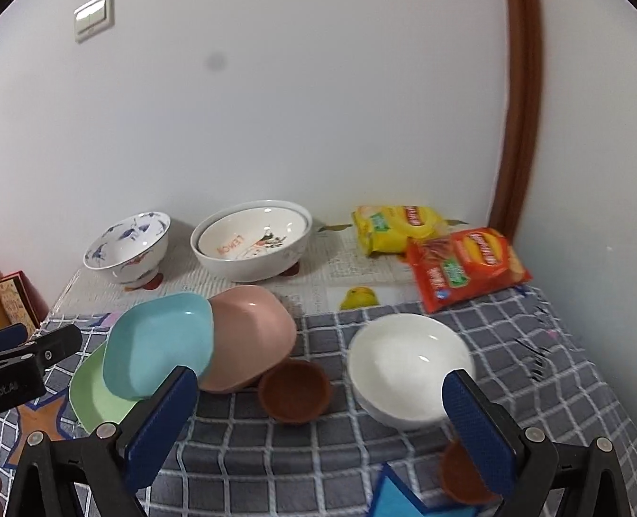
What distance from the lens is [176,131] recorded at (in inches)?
17.65

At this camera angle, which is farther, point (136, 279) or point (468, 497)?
point (136, 279)

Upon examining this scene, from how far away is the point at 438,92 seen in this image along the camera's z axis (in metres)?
0.457

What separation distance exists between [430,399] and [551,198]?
48.1 cm

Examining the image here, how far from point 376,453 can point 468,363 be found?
12.2 cm

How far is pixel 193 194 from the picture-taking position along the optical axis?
0.520m

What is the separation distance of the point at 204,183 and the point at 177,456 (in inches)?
17.96

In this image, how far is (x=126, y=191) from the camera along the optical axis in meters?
0.487

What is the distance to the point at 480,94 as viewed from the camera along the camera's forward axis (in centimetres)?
45.7

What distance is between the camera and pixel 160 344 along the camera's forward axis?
0.300 metres

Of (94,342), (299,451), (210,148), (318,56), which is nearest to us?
(299,451)

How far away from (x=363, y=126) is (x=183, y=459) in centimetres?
55.4

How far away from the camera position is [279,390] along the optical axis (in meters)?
0.271

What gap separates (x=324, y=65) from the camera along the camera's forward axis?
0.421 m

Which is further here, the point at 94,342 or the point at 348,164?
the point at 348,164

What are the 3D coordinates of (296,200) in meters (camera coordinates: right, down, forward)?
(-0.042, -0.112, 0.555)

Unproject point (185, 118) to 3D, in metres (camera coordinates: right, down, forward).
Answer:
(-0.234, -0.254, 0.438)

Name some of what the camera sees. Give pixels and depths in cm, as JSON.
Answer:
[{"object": "small brown bowl", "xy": [295, 390], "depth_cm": 27.2}, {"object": "white bowl", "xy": [409, 367], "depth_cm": 28.4}]
